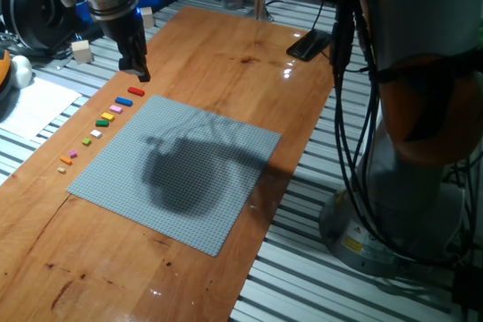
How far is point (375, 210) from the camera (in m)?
0.686
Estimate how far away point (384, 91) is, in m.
0.512
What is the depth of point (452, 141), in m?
0.487
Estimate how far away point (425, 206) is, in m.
0.656
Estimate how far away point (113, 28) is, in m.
0.708
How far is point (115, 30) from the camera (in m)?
0.712
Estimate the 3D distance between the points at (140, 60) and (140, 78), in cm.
4.8
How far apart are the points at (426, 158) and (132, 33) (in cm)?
50.2
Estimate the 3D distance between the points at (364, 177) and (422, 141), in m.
0.198
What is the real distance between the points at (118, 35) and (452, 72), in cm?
51.0
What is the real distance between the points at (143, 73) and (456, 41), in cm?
54.1
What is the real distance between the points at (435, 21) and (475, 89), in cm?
9.3
